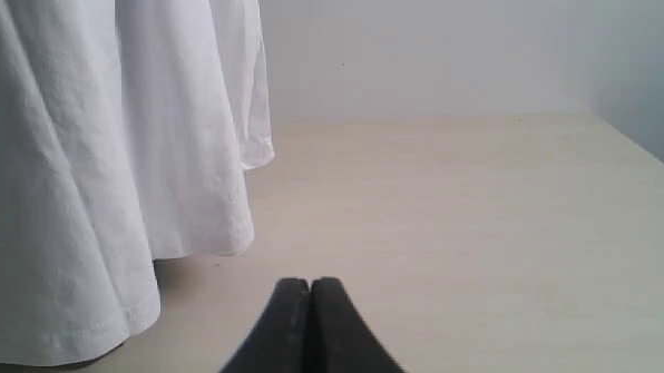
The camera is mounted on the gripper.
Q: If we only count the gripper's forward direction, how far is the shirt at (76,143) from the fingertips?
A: Something like 13.9 cm.
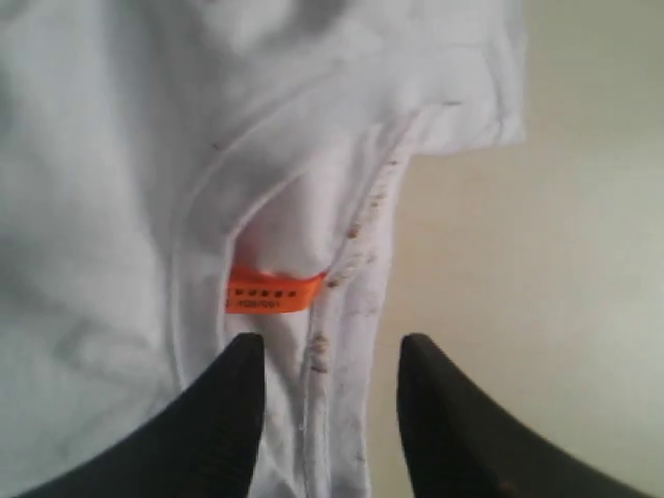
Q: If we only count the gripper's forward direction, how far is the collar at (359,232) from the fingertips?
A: Something like 8.7 cm.
